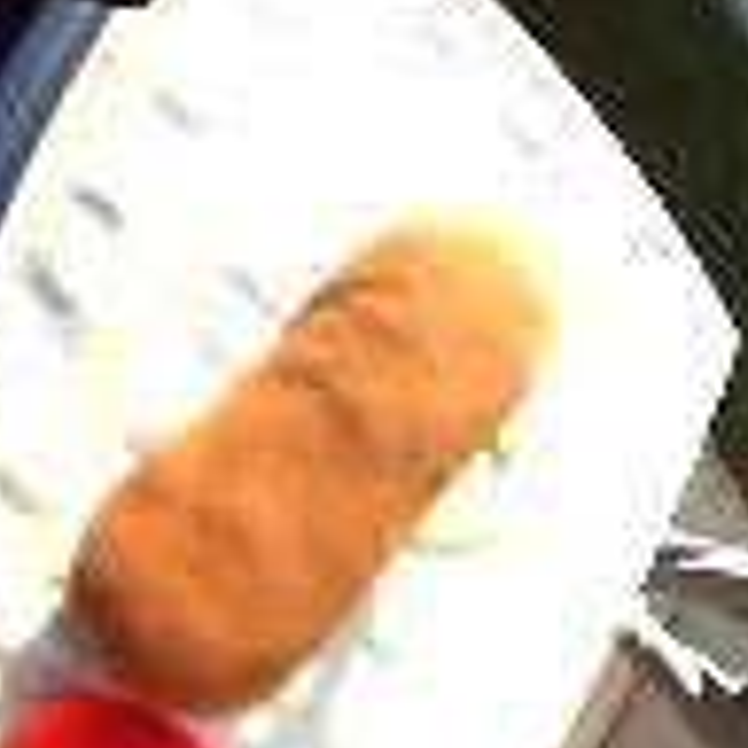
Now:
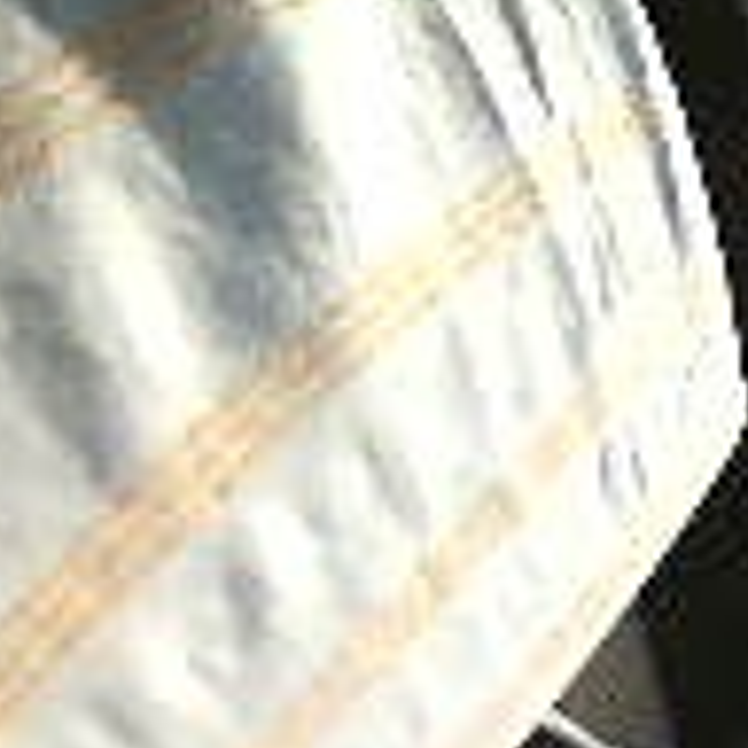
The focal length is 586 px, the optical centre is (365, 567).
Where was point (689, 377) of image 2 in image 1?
[694, 332]
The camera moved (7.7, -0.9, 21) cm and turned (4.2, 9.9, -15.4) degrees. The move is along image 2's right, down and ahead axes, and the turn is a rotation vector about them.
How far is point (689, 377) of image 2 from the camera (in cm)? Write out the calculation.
Match in image 1: (694, 332)
Lens distortion: too large to triangulate
Estimated depth: about 18.6 cm
